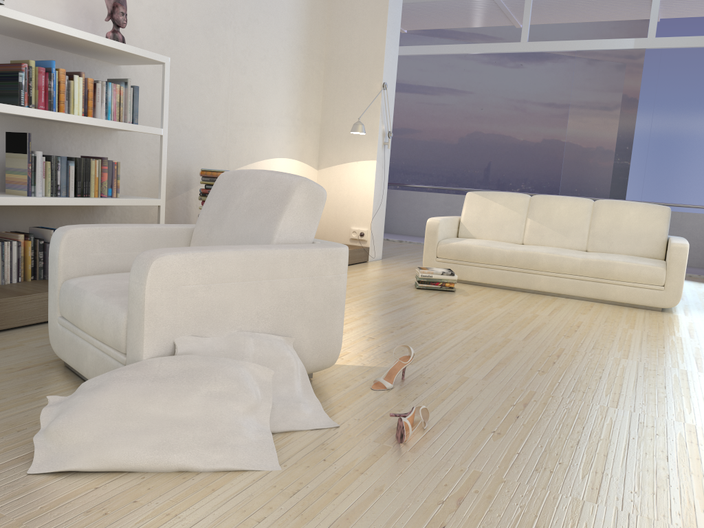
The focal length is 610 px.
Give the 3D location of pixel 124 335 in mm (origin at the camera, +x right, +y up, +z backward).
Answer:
(-748, -234, -2002)

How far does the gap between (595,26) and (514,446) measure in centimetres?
1445

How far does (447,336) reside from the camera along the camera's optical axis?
3506mm

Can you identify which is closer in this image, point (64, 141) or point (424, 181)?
point (64, 141)

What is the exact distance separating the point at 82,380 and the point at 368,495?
4.29 feet

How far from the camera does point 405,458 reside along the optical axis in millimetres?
1891

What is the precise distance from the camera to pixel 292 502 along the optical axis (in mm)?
1583

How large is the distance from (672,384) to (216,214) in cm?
226

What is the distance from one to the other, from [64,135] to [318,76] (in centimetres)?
327

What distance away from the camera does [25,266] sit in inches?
132

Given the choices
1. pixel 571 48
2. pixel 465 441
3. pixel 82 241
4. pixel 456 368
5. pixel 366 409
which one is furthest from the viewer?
pixel 571 48

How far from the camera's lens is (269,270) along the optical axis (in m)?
2.19

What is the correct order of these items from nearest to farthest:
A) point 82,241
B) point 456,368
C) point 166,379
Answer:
point 166,379 < point 82,241 < point 456,368

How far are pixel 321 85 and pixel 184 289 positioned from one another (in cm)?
509

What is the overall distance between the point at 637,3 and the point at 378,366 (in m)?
7.61

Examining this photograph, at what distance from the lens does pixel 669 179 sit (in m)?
7.53

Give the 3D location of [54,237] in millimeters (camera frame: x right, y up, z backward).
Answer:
(-1212, 108, -2486)

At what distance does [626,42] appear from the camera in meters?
7.59

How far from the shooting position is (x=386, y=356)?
3.00 meters

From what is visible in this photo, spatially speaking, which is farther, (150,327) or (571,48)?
(571,48)

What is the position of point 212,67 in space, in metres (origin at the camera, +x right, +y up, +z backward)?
(-1.16, 1.62, -5.04)

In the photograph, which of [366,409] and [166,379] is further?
[366,409]

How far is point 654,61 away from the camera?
750cm
